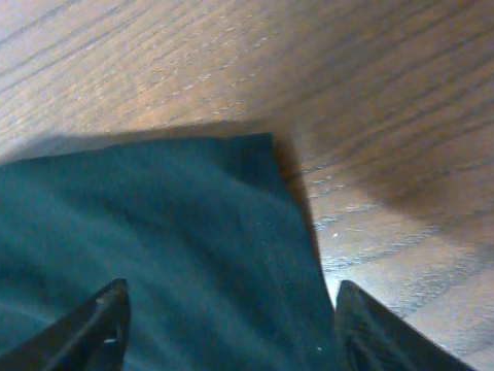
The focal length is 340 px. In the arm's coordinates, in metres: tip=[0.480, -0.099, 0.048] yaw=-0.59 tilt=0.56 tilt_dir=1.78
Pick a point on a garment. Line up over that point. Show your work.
Garment: at (168, 214)
Spot straight below the gripper: (284, 258)
Offset right in the picture ≈ -0.057 m
Offset up in the picture ≈ 0.016 m
Picture right, in the arm's axes = (cos(yaw), sin(yaw)) = (cos(-0.59), sin(-0.59)) = (0.831, -0.556)
Picture up, in the arm's axes = (-sin(yaw), cos(yaw)) = (0.556, 0.831)
Move = offset right × picture right + offset up × picture up = -0.057 × (0.831, -0.556) + 0.016 × (0.556, 0.831) = (-0.038, 0.045) m
New position = tip + move = (0.480, -0.099) + (-0.038, 0.045) = (0.442, -0.054) m
Length of the move = √((-0.038)² + 0.045²) = 0.059 m
Already lined up (within 0.02 m)? 0.059 ≥ 0.02, so no
